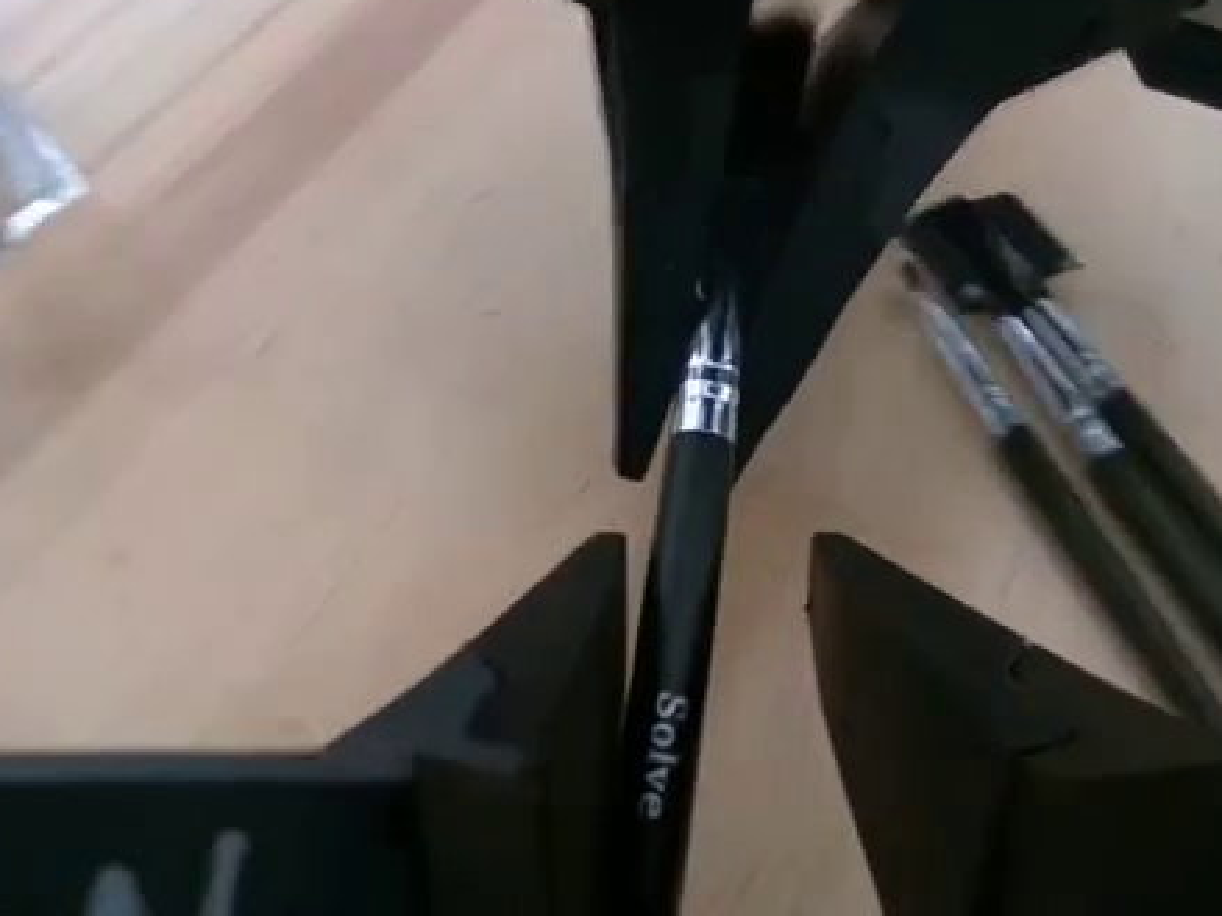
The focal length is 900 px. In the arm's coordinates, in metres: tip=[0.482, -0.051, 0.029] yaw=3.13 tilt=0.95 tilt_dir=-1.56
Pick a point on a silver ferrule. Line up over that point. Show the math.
Silver ferrule: pixel (711, 368)
Going straight down, the gripper lands at: (725, 579)
Offset right in the image ≈ -0.001 m
Offset up in the image ≈ 0.026 m
Image right, in the arm's axes = (cos(yaw), sin(yaw)) = (cos(3.13), sin(3.13)) = (-1.000, 0.012)
Image up, in the arm's axes = (-sin(yaw), cos(yaw)) = (-0.012, -1.000)
Move = offset right × image right + offset up × image up = -0.001 × (-1.000, 0.012) + 0.026 × (-0.012, -1.000) = (0.001, -0.026) m
New position = tip + move = (0.482, -0.051) + (0.001, -0.026) = (0.483, -0.077) m
Distance to move = √(0.001² + (-0.026)²) = 0.026 m
Lined up already (within 0.02 m)? 0.026 ≥ 0.02, so no
